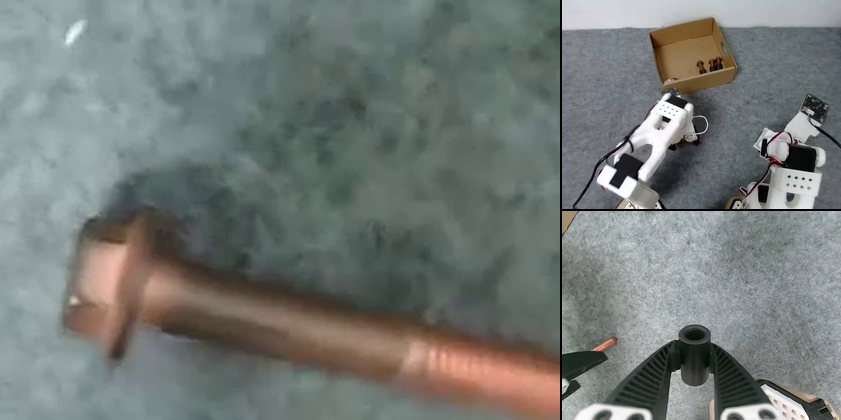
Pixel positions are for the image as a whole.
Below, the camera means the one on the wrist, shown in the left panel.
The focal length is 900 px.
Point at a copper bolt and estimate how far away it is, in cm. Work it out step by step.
Pixel: (323, 332)
Opposite edges: (71, 275), (526, 343)
Apparent size = √((526 − 71)² + (343 − 275)²) = 460 px
Actual size ≈ 6.5 cm
Distance from the camera = focal length × actual size / apparent size = 900 × 6.5 / 460 = 12.7 cm
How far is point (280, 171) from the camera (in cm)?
11.9
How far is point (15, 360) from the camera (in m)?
0.14
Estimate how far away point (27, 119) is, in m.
0.12
